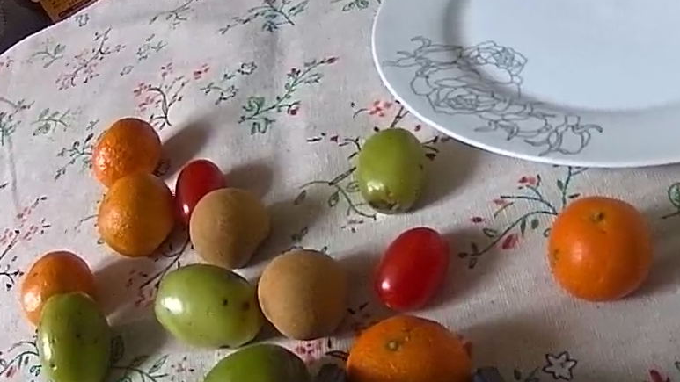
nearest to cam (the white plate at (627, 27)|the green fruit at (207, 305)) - the green fruit
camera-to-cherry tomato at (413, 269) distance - 19 centimeters
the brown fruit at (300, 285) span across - 3 centimeters
